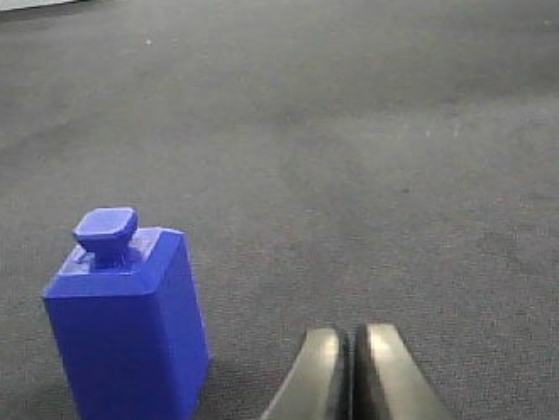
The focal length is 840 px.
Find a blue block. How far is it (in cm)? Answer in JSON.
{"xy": [124, 310], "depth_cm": 32.0}
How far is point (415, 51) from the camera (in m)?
0.75
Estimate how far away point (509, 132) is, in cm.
57.9
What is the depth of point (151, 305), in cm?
31.9
